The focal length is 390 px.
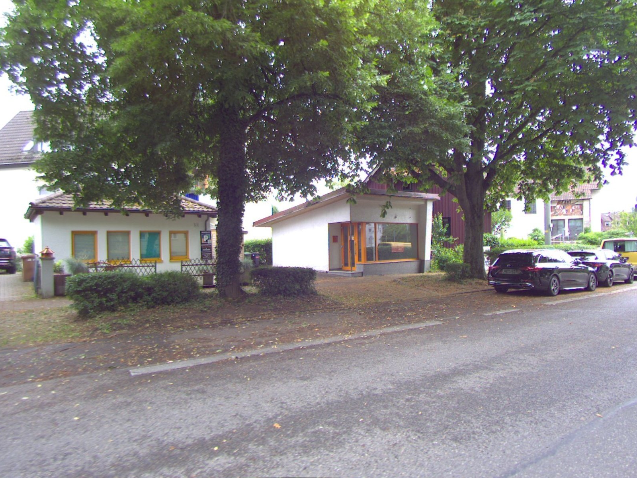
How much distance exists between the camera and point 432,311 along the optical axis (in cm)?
873

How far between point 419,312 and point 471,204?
837 centimetres

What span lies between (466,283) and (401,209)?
24.8ft

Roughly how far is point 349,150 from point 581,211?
191 ft

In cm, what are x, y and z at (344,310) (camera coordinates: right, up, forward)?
(59, -154, 886)

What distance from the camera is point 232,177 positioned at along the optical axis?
892 centimetres

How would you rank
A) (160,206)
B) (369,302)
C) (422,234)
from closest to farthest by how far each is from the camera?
1. (160,206)
2. (369,302)
3. (422,234)

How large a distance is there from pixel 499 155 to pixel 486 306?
7539 mm

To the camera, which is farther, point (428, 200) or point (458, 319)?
point (428, 200)

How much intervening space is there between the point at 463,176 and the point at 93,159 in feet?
42.4

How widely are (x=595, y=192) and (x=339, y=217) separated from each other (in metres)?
53.3

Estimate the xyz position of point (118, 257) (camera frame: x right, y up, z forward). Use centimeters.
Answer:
(-697, -61, 1326)

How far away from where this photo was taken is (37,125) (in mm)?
7635

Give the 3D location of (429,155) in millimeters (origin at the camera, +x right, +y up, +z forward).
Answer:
(2398, 1745, 8677)

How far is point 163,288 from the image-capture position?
8.29 meters

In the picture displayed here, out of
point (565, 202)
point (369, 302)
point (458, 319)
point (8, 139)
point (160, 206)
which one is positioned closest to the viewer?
point (458, 319)

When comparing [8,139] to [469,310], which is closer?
[469,310]

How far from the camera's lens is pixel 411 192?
67.0 ft

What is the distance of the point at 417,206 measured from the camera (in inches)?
857

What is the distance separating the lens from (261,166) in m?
12.9

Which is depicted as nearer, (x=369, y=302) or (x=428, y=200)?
(x=369, y=302)

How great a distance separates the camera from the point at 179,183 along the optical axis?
12.2m

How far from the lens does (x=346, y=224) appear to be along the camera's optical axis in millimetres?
19903
